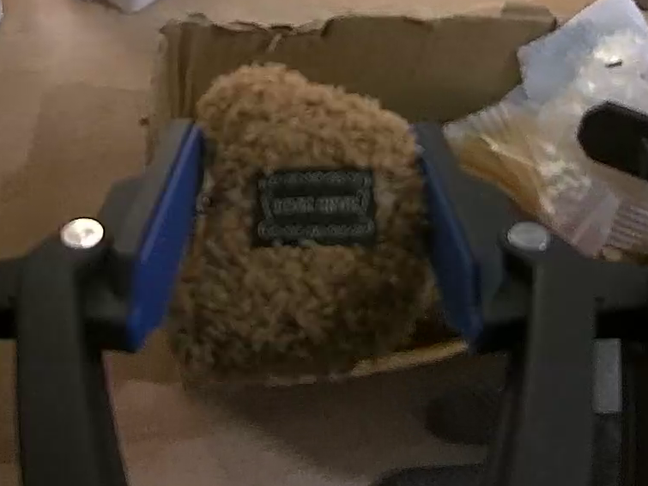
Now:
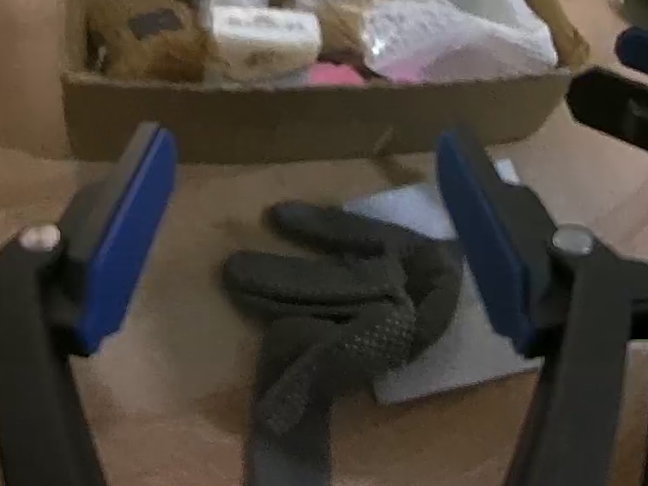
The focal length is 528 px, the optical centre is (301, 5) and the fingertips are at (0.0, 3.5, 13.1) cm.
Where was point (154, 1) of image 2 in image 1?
[266, 160]
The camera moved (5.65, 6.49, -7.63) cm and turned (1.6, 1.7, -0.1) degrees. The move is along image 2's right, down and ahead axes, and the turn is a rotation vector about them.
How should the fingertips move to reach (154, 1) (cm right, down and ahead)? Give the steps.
In image 1: (266, 160)
Lens distortion: small
Corrected for the turn = (266, 160) rotated by (-1.6, -1.7, 0.1) degrees = (250, 176)
Shift in y = 176 - 1 = 175 px
Pixels from centre = 176 - 5 = 171 px
Depth = (focal length * move down - pixels from centre * move ahead) / shift = (528 * 6.49 - 171 * (-7.63)) / 175 = (3426.72 - (-1304.73)) / 175 = 4731.45 / 175 = 27.0 cm
Right of the camera ≈ -7.7 cm
Down from the camera ≈ -0.2 cm
From the fingertips = (right, down, depth) - fingertips = (-7.7, -0.2, 27.0) - (0.0, 3.5, 13.1) = (-7.7, -3.7, 13.9) cm
Would the fingertips close on that exact spot? no
